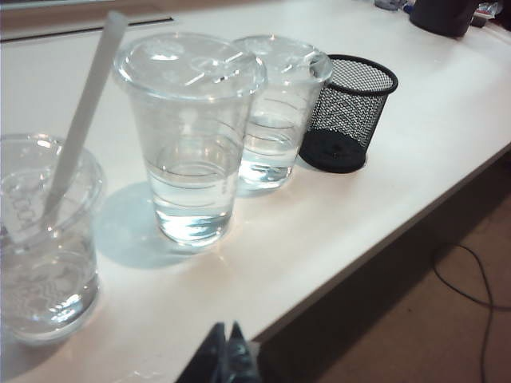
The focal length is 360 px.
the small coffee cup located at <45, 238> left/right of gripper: left
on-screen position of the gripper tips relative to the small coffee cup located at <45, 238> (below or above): below
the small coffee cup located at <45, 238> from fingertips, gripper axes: 3.7 inches left; 0.9 inches down; 2.9 inches forward
